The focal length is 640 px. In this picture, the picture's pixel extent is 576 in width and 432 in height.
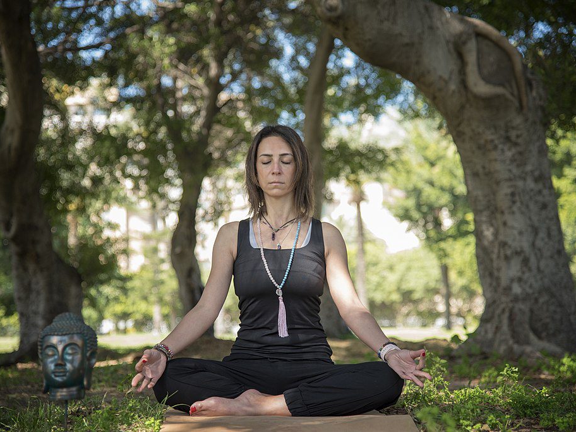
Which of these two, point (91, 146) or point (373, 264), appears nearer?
point (91, 146)

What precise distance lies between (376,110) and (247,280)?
46.5 ft

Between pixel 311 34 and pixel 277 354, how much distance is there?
42.3 ft

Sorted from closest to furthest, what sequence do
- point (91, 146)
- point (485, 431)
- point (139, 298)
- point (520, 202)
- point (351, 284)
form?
point (485, 431)
point (351, 284)
point (520, 202)
point (91, 146)
point (139, 298)

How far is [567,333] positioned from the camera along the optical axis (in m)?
7.29

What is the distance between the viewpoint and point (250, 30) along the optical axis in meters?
15.1

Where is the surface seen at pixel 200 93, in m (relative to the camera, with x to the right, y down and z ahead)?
(-2.46, -3.44, 18.05)

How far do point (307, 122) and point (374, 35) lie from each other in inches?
223

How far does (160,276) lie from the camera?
1784 inches

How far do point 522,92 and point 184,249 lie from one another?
8.31 meters

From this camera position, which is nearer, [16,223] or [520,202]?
[520,202]

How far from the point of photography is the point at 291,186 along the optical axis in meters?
4.36

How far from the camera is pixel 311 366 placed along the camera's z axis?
12.7 ft

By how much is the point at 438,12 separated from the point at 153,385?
5798mm

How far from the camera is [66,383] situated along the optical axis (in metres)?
3.08

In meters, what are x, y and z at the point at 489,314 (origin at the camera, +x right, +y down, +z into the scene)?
(2.46, 1.20, 7.78)

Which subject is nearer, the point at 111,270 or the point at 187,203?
the point at 187,203

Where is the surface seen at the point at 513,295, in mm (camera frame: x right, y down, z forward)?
(2665, 943, 7539)

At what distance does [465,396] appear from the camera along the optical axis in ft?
13.4

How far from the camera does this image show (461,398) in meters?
4.05

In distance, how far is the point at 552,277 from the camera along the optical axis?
7.50 m

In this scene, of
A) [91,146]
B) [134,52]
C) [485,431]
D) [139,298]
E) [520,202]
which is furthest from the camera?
[139,298]

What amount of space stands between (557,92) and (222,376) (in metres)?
8.76
